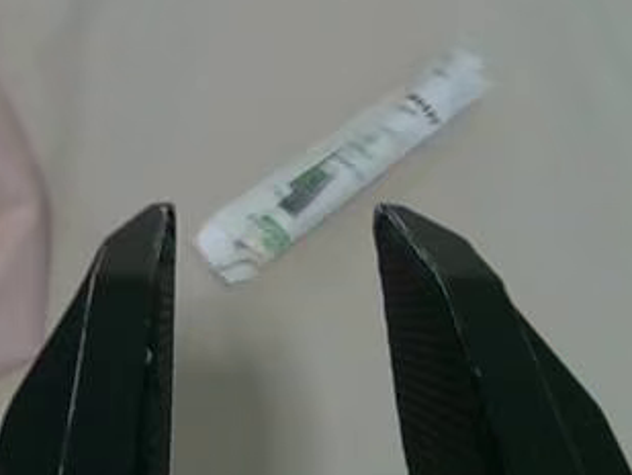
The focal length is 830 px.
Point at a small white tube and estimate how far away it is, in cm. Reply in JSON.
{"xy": [340, 170], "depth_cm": 33.6}
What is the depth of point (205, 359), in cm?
31.8
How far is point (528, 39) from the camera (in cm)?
38.4
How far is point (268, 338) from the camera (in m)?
0.321
